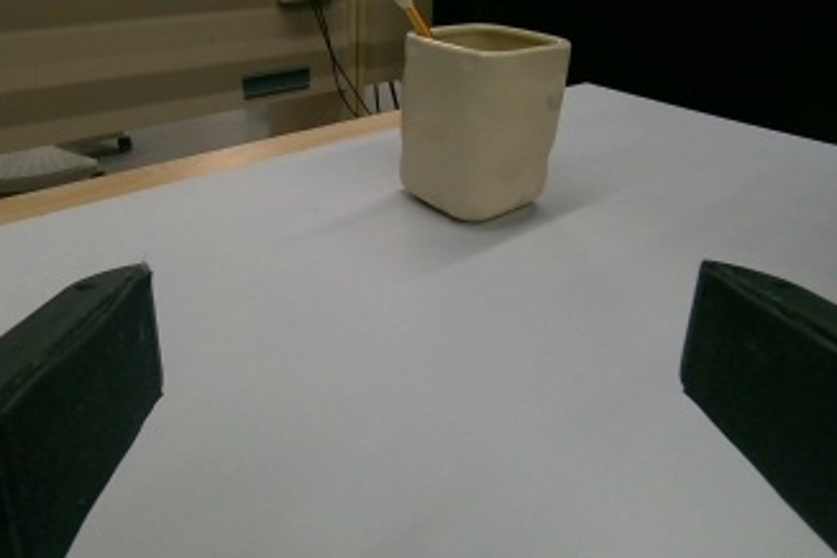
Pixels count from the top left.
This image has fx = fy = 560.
Q: How wide is the cream square cup where the fingers would close on it, in cm?
A: 9.6
Q: What depth would a depth sensor at the camera report for the cream square cup, in cm?
A: 30.4
